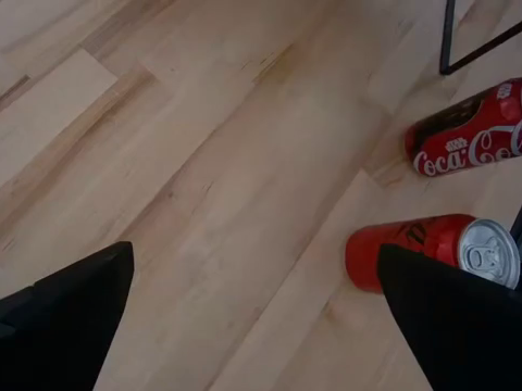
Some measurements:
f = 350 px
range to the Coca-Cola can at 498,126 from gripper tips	28.8 cm
